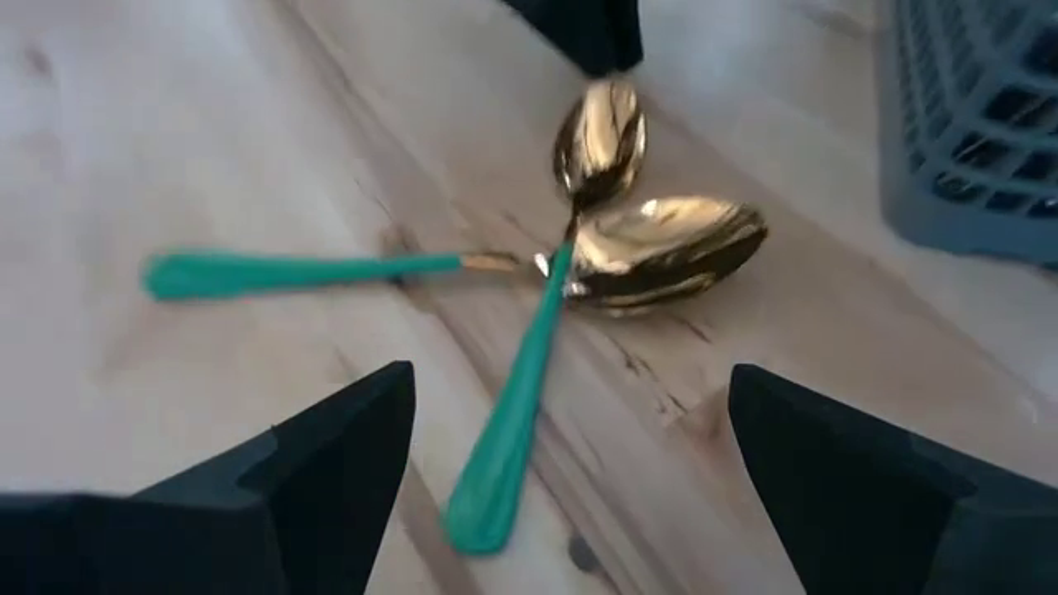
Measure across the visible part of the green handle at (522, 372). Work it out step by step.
Real span: about 9.3 cm
Edge pixels: (469, 553), (560, 247)
Span in the image = sqrt((560 - 469)^2 + (553 - 247)^2) = 319 px
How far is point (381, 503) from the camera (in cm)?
8.7
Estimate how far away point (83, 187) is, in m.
0.22
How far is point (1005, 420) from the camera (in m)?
0.14
